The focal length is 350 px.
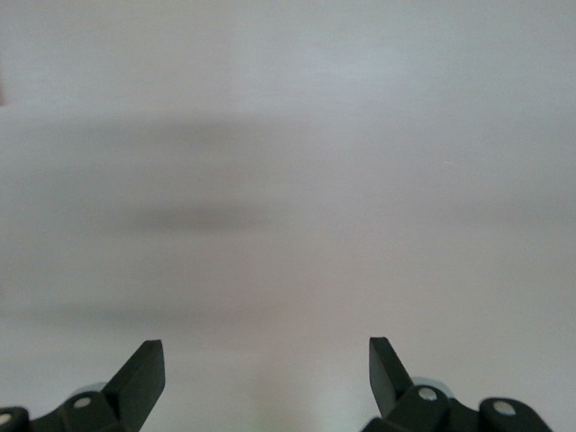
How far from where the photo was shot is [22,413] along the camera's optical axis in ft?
0.327

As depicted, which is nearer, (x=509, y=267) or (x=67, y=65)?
(x=67, y=65)

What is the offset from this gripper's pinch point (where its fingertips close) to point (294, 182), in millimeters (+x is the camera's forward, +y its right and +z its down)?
(278, 16, -104)

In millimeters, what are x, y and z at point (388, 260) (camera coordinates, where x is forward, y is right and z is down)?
(483, 136, 60)

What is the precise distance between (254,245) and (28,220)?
0.291 m

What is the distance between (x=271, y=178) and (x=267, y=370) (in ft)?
0.988

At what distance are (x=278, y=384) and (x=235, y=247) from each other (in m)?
0.242

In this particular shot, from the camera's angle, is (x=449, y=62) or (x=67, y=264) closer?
(x=449, y=62)

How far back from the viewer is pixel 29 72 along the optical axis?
38.9 centimetres

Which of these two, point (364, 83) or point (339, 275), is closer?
point (364, 83)

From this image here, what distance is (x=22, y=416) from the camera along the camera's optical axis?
0.098 m

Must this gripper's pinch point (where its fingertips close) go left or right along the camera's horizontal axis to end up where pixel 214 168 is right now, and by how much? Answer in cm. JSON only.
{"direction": "left", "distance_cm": 8.3}

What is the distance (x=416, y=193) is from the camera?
1.485ft

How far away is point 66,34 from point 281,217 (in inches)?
12.51

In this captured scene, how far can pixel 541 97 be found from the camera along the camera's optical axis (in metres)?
0.419

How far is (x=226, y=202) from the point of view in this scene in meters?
0.447

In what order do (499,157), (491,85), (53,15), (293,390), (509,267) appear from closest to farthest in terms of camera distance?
(53,15), (491,85), (499,157), (509,267), (293,390)

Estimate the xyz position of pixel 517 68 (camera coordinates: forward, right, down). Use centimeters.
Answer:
(40.7, 26.9, -17.6)

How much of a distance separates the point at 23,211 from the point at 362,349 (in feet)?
1.653

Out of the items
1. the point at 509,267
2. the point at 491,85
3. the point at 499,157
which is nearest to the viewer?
the point at 491,85

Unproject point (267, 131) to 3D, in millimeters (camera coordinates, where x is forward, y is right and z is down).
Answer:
(420, -27, -103)

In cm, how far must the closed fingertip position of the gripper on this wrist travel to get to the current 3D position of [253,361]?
40.2

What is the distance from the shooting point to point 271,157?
0.431 metres

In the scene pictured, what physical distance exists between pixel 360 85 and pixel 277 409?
503mm

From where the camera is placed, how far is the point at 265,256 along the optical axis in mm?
473

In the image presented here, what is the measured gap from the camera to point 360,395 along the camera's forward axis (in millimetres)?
560

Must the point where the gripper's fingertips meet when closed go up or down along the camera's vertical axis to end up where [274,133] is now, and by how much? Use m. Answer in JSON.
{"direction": "up", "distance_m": 0.161}
